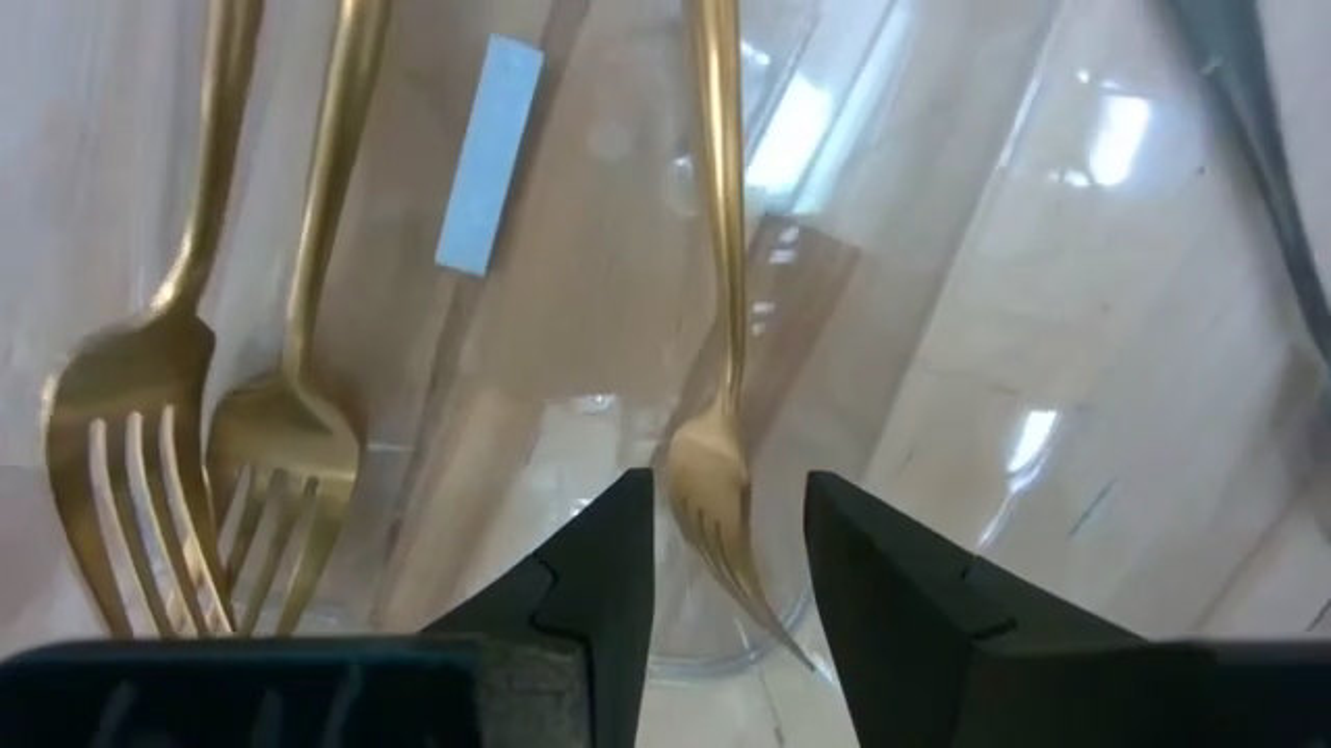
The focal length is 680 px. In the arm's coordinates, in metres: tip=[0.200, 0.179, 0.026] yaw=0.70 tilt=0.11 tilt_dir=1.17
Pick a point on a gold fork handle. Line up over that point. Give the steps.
Gold fork handle: pixel (354, 84)
Where the gripper would land: (704, 422)
Error right in the picture: about -0.062 m
Error up in the picture: about 0.065 m
Picture right, in the arm's axes = (cos(yaw), sin(yaw)) = (cos(0.70), sin(0.70)) = (0.765, 0.644)
Picture up, in the arm's axes = (-sin(yaw), cos(yaw)) = (-0.644, 0.765)
Move = error right * picture right + error up * picture up = -0.062 * (0.765, 0.644) + 0.065 * (-0.644, 0.765) = (-0.089, 0.010) m
Goal = tip + move = (0.200, 0.179) + (-0.089, 0.010) = (0.111, 0.189) m
Length of the move = sqrt((-0.089)^2 + 0.010^2) = 0.090 m
Lined up before the move (within 0.02 m)? 0.090 >= 0.02, so no
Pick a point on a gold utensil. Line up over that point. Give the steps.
Gold utensil: pixel (121, 395)
Where the gripper would land: (704, 422)
Error right in the picture: about -0.100 m
Error up in the picture: about 0.016 m
Picture right, in the arm's axes = (cos(yaw), sin(yaw)) = (cos(0.70), sin(0.70)) = (0.765, 0.644)
Picture up, in the arm's axes = (-sin(yaw), cos(yaw)) = (-0.644, 0.765)
Move = error right * picture right + error up * picture up = -0.100 * (0.765, 0.644) + 0.016 * (-0.644, 0.765) = (-0.087, -0.052) m
Goal = tip + move = (0.200, 0.179) + (-0.087, -0.052) = (0.113, 0.127) m
Length of the move = sqrt((-0.087)^2 + (-0.052)^2) = 0.101 m
Lined up before the move (within 0.02 m)? 0.101 >= 0.02, so no
